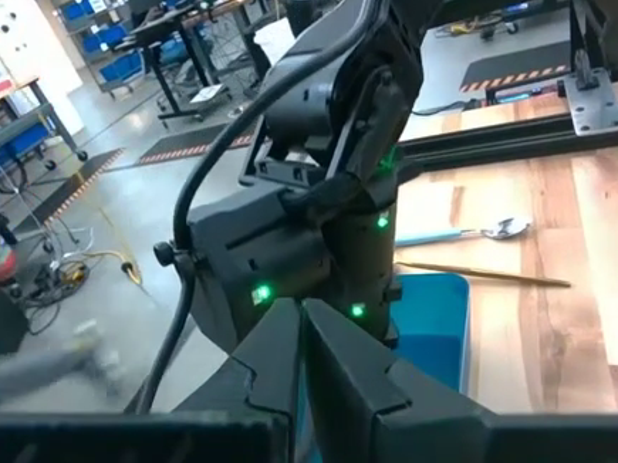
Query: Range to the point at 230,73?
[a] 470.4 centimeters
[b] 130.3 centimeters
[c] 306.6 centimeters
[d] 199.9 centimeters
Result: a
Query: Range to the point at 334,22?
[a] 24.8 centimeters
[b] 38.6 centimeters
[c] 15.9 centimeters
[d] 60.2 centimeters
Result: a
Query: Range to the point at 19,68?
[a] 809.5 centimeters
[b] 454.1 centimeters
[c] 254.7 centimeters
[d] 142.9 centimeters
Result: b
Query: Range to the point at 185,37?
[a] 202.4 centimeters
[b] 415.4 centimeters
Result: b
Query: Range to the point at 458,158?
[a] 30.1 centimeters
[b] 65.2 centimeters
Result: b
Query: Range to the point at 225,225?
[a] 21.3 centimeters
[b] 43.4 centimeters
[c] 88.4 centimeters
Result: a
